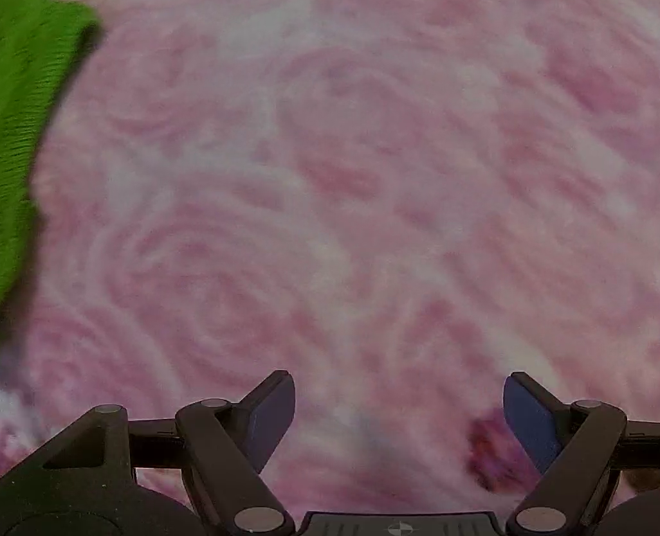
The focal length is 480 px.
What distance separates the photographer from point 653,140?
0.689ft

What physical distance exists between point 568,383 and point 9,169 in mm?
385

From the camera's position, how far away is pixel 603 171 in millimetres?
214

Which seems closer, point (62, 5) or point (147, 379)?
point (147, 379)

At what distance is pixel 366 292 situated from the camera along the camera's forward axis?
0.761ft

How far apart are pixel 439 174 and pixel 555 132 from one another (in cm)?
6.8

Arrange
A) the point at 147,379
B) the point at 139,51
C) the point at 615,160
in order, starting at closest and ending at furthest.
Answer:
1. the point at 615,160
2. the point at 147,379
3. the point at 139,51

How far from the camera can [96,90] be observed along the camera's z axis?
29.6 cm

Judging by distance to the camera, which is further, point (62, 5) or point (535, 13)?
point (62, 5)

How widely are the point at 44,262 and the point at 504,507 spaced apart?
0.306 metres

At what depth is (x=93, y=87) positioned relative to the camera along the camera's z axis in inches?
11.73

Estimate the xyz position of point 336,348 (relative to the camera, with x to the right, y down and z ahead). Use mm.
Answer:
(3, 39, 232)

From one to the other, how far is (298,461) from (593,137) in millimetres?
227

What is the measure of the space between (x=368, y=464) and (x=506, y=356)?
0.085m

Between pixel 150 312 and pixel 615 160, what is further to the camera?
pixel 150 312

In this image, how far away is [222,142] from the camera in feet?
0.865

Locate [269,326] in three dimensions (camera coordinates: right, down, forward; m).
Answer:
(-0.031, 0.029, 0.240)

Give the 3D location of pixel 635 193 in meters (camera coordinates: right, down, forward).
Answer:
(0.156, -0.039, 0.208)

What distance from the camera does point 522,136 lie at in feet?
0.746

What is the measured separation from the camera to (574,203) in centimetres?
21.5

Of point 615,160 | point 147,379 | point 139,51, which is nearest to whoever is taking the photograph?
point 615,160

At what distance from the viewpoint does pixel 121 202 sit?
0.891 feet

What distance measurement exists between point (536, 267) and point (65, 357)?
0.275 meters
